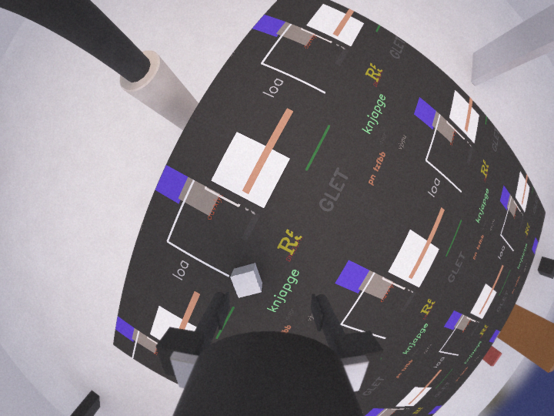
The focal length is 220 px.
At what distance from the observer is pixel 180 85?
390mm

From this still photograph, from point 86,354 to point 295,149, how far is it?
6.848ft

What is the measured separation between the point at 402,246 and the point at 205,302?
352 millimetres

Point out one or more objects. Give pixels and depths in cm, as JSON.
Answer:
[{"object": "block", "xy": [246, 280], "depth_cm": 29.8}]

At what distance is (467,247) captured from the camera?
0.344 m

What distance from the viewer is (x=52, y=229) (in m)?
0.919

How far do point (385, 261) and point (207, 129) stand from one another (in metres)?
0.363

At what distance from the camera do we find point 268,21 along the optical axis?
0.995ft

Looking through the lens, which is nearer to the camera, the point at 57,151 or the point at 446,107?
the point at 446,107

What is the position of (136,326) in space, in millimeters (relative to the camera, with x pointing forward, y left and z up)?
(338, 284, -239)

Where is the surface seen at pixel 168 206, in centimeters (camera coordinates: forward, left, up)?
(32.3, 17.4, 0.2)

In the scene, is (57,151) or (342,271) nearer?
(342,271)

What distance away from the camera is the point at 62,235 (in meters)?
0.925

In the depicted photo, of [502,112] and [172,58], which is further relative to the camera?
[502,112]

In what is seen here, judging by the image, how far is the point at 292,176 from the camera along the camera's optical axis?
325mm

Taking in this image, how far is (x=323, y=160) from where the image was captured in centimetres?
32.4

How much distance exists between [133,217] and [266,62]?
3.195ft

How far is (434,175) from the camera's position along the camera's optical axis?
0.330m
